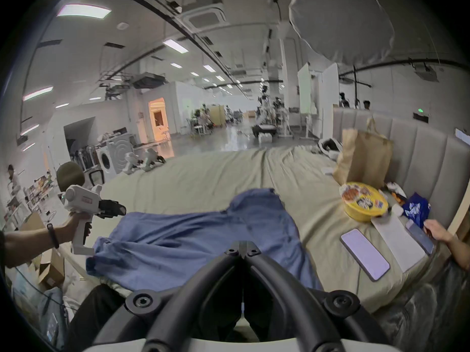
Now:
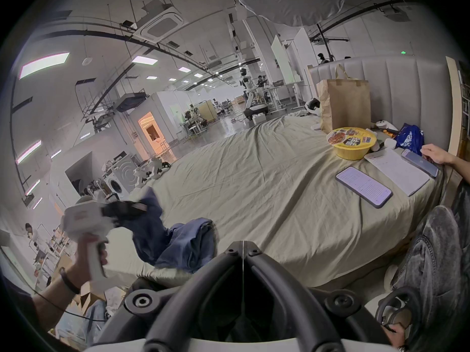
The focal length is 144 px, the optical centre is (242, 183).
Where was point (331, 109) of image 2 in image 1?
[352, 161]
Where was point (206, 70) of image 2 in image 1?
[229, 76]
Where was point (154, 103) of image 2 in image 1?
[170, 90]
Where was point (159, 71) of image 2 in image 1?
[185, 61]
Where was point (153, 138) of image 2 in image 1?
[157, 124]
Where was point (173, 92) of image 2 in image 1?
[190, 86]
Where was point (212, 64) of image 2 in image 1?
[237, 72]
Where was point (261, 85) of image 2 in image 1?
[276, 106]
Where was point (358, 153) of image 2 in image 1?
[367, 217]
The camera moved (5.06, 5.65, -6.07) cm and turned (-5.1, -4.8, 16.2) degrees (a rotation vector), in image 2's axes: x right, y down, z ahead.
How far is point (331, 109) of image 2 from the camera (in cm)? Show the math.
In image 1: (352, 161)
Lens distortion: too large to triangulate
Depth ~ 45.5 cm
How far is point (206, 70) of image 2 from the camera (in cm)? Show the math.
In image 1: (229, 76)
Lens distortion: too large to triangulate
Depth ~ 574.6 cm
